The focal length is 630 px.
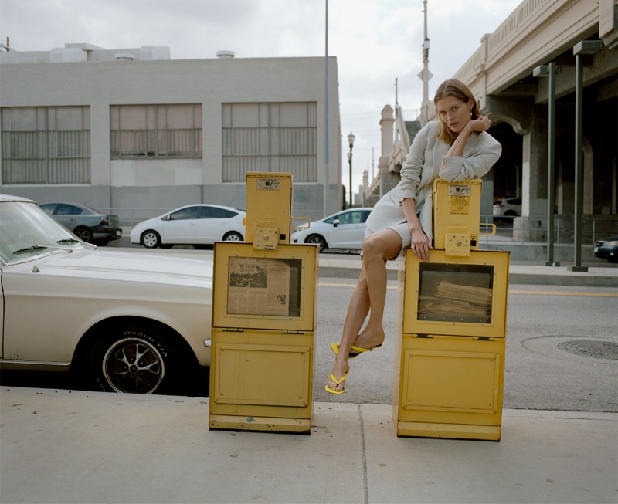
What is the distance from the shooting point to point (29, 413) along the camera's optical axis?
4074 mm

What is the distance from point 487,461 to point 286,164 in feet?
91.2

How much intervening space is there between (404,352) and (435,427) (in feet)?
1.59

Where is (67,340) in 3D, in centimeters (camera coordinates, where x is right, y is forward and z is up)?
(-173, 454, -64)

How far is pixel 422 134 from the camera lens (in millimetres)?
3945

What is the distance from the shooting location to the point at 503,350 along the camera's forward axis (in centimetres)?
366

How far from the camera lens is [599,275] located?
13.3 metres

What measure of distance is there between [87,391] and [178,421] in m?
0.90

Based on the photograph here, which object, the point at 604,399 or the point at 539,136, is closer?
the point at 604,399

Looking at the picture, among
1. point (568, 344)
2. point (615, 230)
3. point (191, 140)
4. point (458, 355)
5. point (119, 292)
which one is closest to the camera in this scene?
point (458, 355)

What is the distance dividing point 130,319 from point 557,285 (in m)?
10.2

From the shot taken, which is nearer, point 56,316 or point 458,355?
point 458,355

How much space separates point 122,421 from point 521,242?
61.3ft

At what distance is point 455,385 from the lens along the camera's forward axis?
12.1 feet

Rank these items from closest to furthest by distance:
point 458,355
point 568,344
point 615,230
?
point 458,355
point 568,344
point 615,230

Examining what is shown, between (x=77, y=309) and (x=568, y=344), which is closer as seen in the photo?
(x=77, y=309)

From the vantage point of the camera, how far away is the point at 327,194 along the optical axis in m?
29.1

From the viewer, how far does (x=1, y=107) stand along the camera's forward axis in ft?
105

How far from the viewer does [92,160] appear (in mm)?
31422

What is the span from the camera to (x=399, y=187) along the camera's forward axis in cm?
393

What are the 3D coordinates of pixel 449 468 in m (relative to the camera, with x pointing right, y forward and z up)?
(0.74, 3.36, -1.15)

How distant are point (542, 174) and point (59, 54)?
26.4 metres

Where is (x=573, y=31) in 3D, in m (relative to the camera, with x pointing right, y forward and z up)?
(6.44, 15.41, 5.38)
